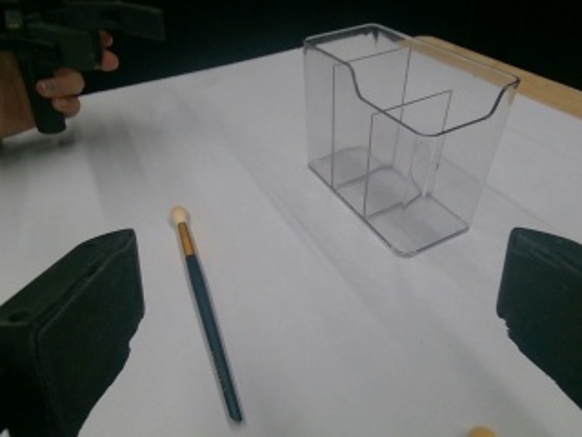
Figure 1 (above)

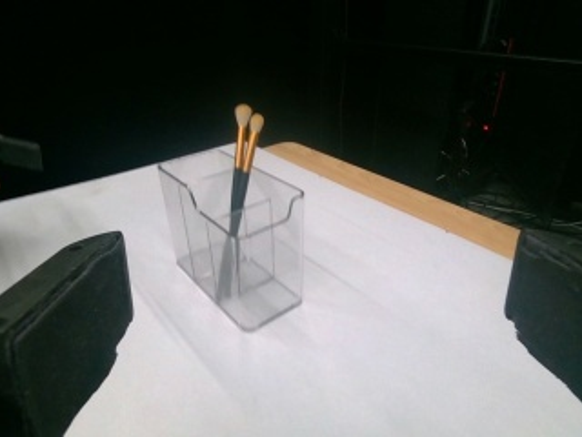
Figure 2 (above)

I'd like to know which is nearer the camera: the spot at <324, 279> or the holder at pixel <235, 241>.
holder at pixel <235, 241>
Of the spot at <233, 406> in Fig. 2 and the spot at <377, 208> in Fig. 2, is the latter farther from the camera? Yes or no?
yes
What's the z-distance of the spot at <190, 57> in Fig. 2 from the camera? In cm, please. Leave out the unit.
124
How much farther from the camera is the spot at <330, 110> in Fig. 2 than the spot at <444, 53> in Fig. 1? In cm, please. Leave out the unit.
132
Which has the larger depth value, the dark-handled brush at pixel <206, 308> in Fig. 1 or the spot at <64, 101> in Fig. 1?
spot at <64, 101> in Fig. 1
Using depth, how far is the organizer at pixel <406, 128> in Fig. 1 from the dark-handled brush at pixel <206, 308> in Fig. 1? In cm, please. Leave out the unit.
14
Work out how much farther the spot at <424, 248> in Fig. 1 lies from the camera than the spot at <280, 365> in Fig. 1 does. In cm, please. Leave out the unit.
5
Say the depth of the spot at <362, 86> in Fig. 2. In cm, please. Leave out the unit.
152
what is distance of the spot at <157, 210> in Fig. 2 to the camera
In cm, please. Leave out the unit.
48
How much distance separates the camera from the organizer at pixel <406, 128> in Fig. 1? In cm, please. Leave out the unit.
20
